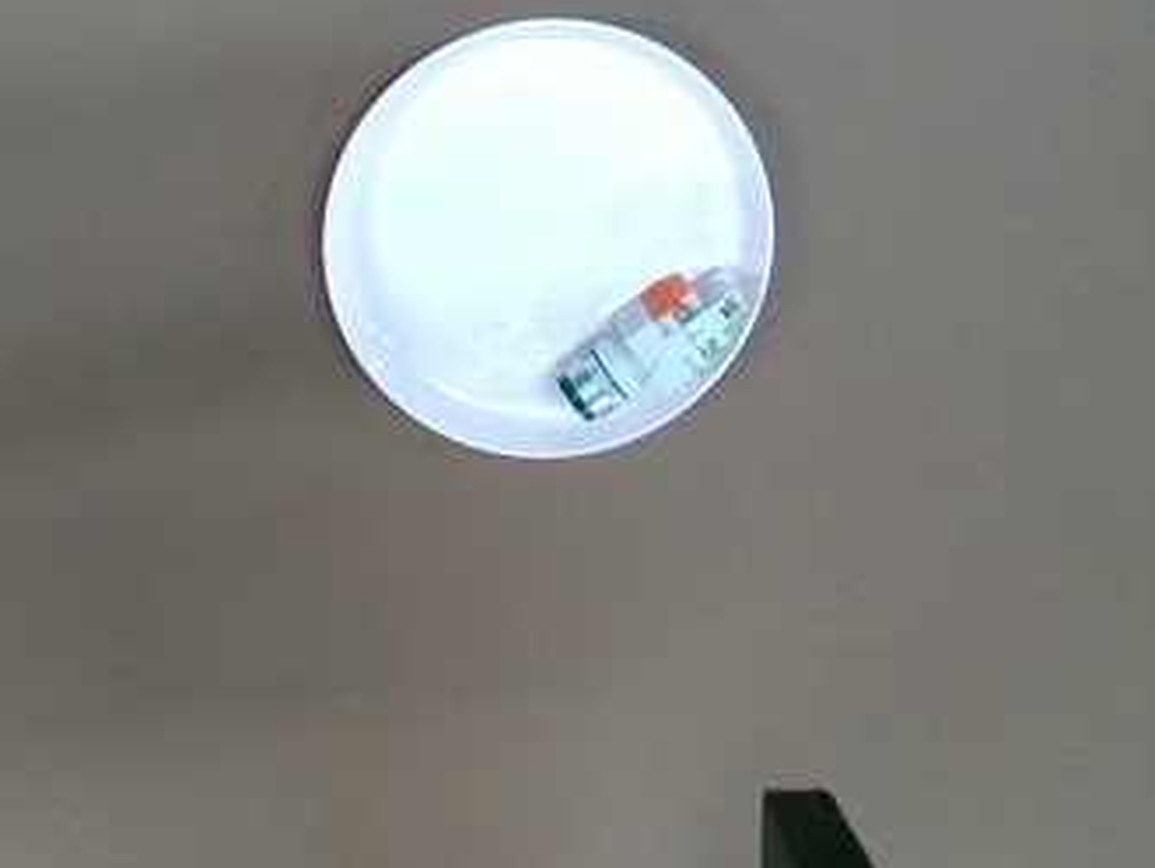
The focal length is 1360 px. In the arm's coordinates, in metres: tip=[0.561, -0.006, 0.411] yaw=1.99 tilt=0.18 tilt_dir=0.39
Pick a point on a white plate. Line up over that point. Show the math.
White plate: at (551, 166)
Spot straight below the gripper: (420, 184)
Gap right in the picture ≈ 0.054 m
Gap up in the picture ≈ 0.006 m
Picture right, in the arm's axes = (cos(yaw), sin(yaw)) = (cos(1.99), sin(1.99)) = (-0.407, 0.913)
Picture up, in the arm's axes = (-sin(yaw), cos(yaw)) = (-0.913, -0.407)
Move = gap right × picture right + gap up × picture up = 0.054 × (-0.407, 0.913) + 0.006 × (-0.913, -0.407) = (-0.027, 0.047) m
New position = tip + move = (0.561, -0.006) + (-0.027, 0.047) = (0.534, 0.041) m
Distance to move = √((-0.027)² + 0.047²) = 0.054 m
Lined up to begin with (within 0.02 m)? 0.054 ≥ 0.02, so no
